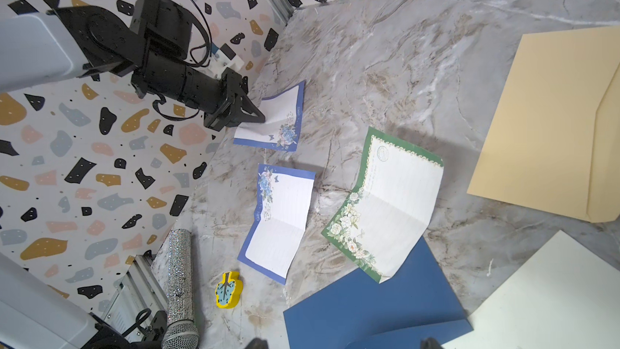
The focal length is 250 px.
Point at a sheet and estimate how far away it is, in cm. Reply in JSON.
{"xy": [378, 225], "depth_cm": 33.5}
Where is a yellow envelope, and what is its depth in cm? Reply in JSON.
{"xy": [601, 86], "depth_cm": 26.1}
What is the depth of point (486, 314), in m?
0.24
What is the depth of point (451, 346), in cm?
25.0
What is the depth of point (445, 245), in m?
0.29
